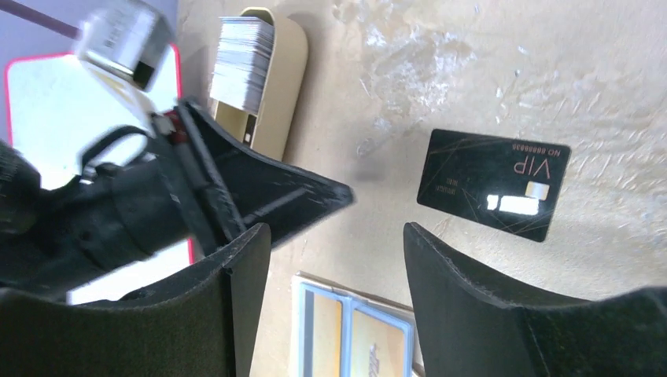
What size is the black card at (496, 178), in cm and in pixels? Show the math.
Real size ≈ 8.3 cm
Edges: (426, 159), (558, 195)
Size in pixels = √((558 - 426)² + (195 - 159)²) = 137 px
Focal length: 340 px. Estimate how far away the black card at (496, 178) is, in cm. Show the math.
Distance = focal length × real size / size in pixels = 340 × 8.3 / 137 = 20.6 cm
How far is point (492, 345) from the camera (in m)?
0.064
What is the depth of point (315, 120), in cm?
33.0
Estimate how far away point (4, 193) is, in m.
0.152
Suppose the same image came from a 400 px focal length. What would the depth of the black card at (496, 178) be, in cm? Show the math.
Distance = focal length × real size / size in pixels = 400 × 8.3 / 137 = 24.2 cm
